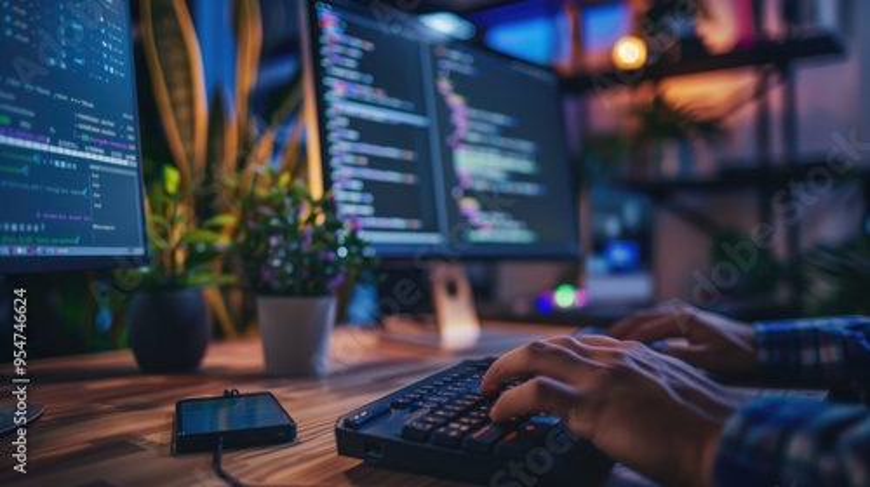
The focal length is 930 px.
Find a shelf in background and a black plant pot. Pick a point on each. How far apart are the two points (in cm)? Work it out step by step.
Shelf in background: pixel (716, 63), depth ≈ 251.2 cm
Black plant pot: pixel (169, 329), depth ≈ 113.9 cm
Offset in the image plane ≈ 123.2 cm
Depth offset = 251.2 - 113.9 = 137.3 cm
Total distance = √(offset in the image plane² + depth offset²) = √(123.2² + 137.3²) = 184.5 cm
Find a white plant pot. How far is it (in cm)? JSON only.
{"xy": [296, 334], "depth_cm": 115.6}
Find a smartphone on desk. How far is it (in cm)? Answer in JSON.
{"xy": [230, 423], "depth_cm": 86.2}
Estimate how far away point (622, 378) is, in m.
0.788
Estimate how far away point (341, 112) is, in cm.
126.9
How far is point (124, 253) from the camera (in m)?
1.021
